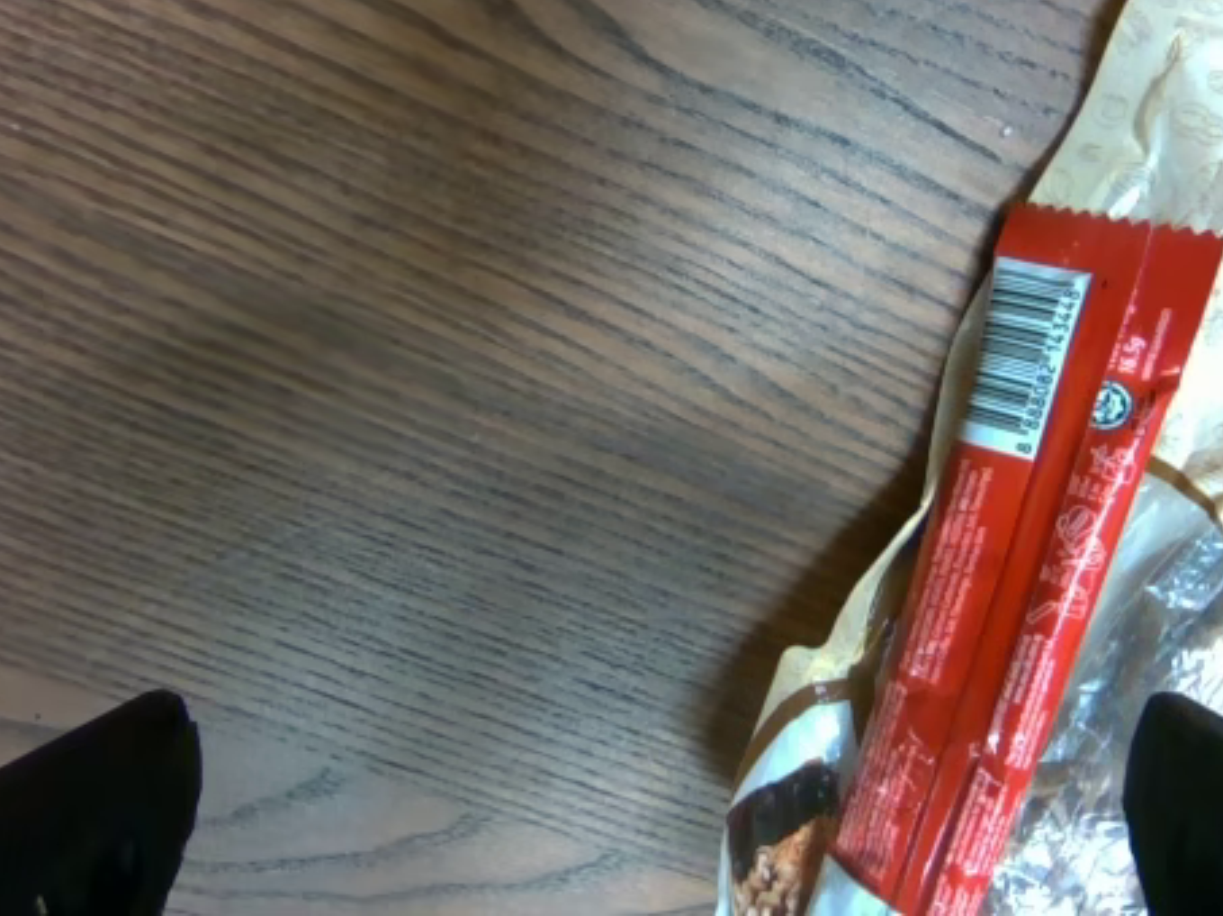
For a two-finger grasp, how wide is the barcode in metres? Just the number.
0.013
